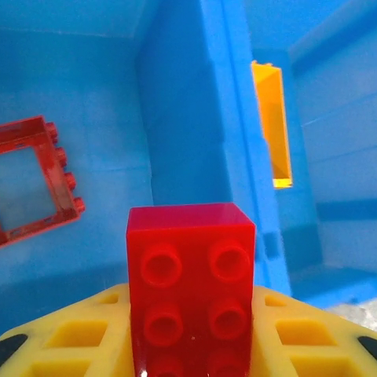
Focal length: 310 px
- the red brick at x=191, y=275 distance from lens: 7.2 cm
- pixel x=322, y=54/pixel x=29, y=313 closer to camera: pixel x=29, y=313
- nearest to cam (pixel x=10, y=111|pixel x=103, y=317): pixel x=103, y=317
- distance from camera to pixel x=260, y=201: 13.3 cm
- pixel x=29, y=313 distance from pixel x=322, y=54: 29.6 cm
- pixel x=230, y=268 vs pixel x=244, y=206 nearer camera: pixel x=230, y=268
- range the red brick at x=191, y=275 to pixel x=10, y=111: 18.7 cm
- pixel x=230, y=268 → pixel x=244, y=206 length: 6.0 cm
